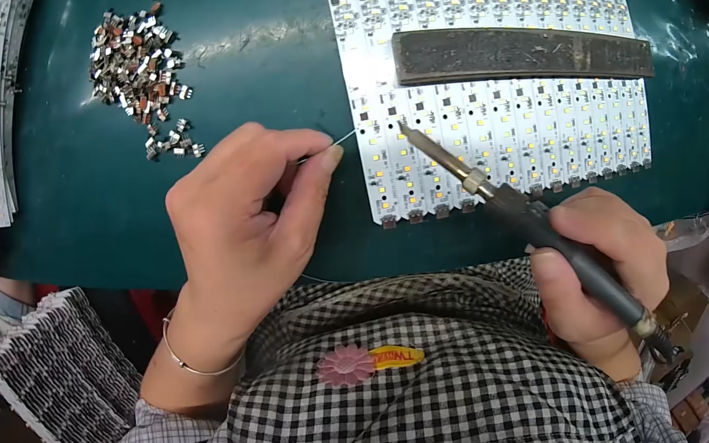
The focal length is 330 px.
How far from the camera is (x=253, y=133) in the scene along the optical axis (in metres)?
0.148

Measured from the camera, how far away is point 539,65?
161mm

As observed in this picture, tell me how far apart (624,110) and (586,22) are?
7.3cm

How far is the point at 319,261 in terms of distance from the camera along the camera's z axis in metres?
0.241

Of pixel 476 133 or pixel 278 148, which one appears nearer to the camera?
pixel 278 148

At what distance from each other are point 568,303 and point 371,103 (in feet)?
0.510

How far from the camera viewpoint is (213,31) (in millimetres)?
176

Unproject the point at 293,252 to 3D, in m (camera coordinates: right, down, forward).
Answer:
(-0.030, 0.015, 0.162)

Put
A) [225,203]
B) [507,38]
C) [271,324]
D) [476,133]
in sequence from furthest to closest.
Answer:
1. [271,324]
2. [476,133]
3. [507,38]
4. [225,203]

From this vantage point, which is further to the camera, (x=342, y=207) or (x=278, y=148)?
(x=342, y=207)

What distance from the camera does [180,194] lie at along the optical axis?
0.443 ft

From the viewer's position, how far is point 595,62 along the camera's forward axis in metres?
0.157

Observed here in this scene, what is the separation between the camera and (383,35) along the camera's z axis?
175mm

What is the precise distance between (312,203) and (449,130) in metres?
0.095

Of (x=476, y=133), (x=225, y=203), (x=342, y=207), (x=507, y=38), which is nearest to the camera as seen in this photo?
(x=225, y=203)

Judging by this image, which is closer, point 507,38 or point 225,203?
point 225,203

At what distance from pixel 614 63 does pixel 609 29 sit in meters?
0.037

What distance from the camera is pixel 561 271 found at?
0.126 meters

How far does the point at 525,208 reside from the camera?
138mm

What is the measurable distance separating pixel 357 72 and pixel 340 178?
69 millimetres

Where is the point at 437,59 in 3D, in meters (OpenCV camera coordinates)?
(0.046, -0.090, 0.164)

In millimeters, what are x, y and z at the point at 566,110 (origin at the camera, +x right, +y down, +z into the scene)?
(146, -74, 183)

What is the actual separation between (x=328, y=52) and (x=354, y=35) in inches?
0.76
